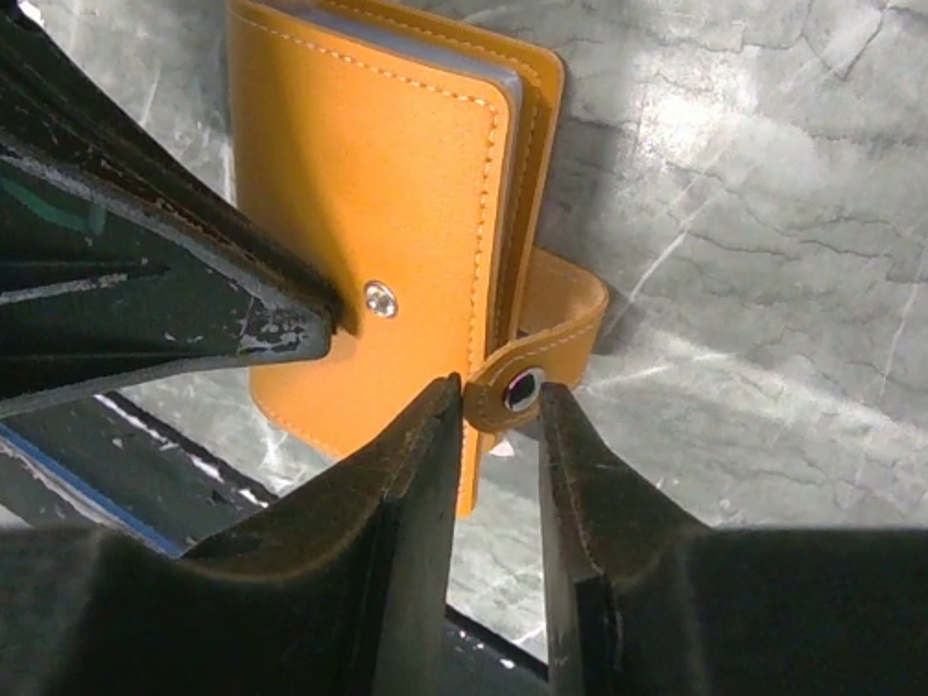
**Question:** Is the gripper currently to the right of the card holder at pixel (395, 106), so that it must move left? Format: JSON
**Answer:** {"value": true}

